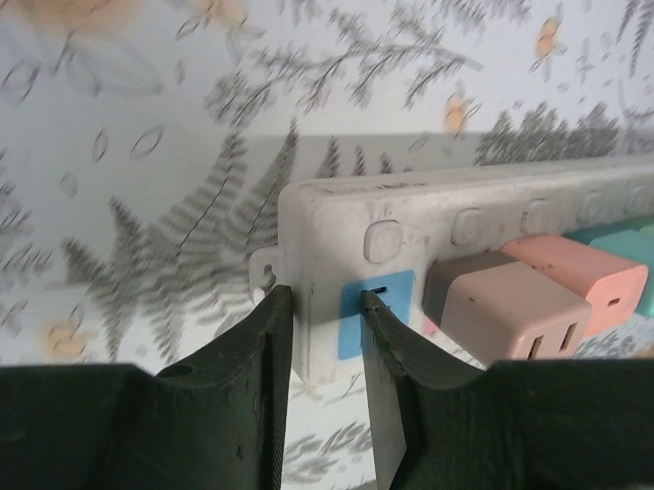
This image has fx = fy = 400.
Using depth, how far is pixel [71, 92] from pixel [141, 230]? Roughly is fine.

5 cm

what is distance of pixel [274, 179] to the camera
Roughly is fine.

15 cm

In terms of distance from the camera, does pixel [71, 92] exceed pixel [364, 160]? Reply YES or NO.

NO

